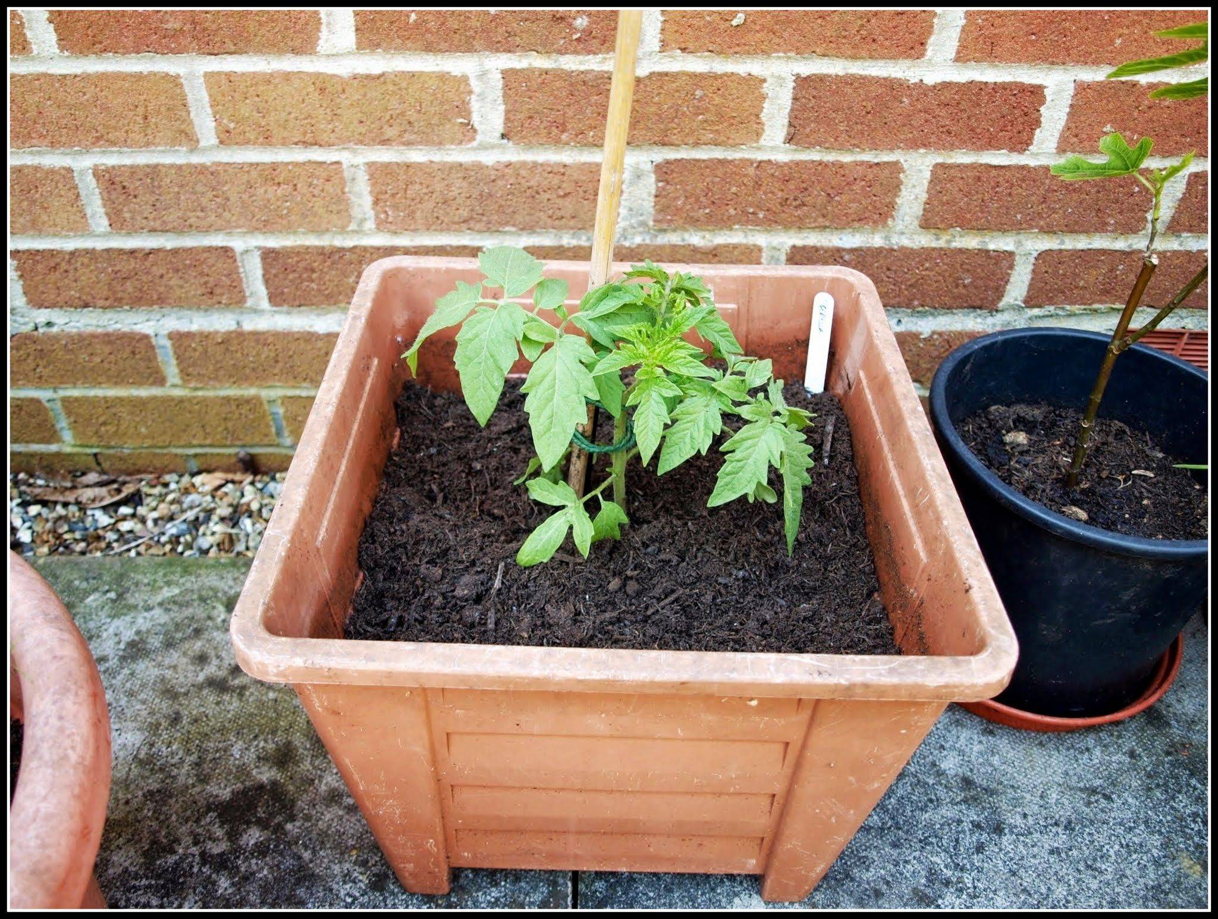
Q: Work out whether the bamboo cane stake or the brick at x=187, y=32 is the more distant one.
A: Given the bamboo cane stake and the brick at x=187, y=32, the farther one from the lens is the brick.
Q: To pick up the bamboo cane stake, how wide is it across?
A: From the image, the width of the bamboo cane stake is estimated at 1.1 cm.
Q: How long is the black plastic plant pot at x=1058, y=556 in reality?
A: At full length, the black plastic plant pot at x=1058, y=556 measures close to 28.8 cm.
Q: How long is the brick at x=187, y=32 from one end to the other?
A: Taking its longest dimension, the brick at x=187, y=32 measures about 19.7 cm.
